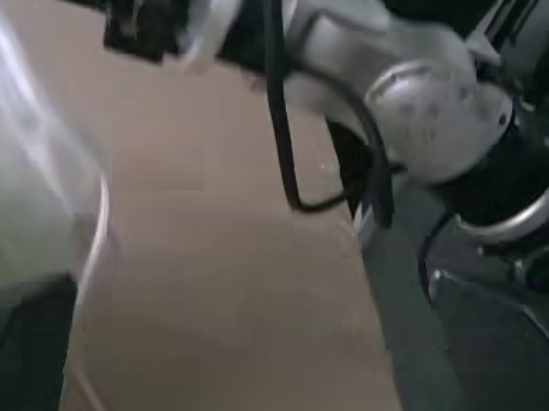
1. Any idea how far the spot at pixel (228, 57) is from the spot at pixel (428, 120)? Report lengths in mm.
Approximately 93 millimetres.
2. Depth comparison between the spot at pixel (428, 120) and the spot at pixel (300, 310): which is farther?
The spot at pixel (300, 310).
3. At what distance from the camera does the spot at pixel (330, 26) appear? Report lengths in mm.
Maybe 238 millimetres.
